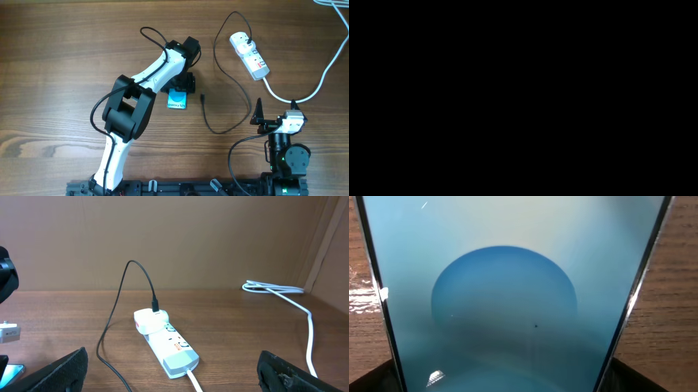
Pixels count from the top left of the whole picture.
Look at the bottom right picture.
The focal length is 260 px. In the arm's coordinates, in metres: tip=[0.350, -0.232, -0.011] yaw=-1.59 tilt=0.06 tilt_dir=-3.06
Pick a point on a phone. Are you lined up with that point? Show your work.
Phone: at (504, 279)
Spot straight below the gripper: (501, 372)
Error right in the image ≈ 0.000 m
Error up in the image ≈ 0.042 m
Image right, in the arm's axes = (cos(yaw), sin(yaw)) = (cos(-1.59), sin(-1.59)) = (-0.019, -1.000)
Image up, in the arm's axes = (-sin(yaw), cos(yaw)) = (1.000, -0.019)
Move = error right * image right + error up * image up = 0.000 * (-0.019, -1.000) + 0.042 * (1.000, -0.019) = (0.042, -0.001) m
Goal = tip + move = (0.350, -0.232) + (0.042, -0.001) = (0.392, -0.233) m
Length of the move = sqrt(0.042^2 + (-0.001)^2) = 0.042 m
Lined up (within 0.02 m)? 0.042 >= 0.02, so no
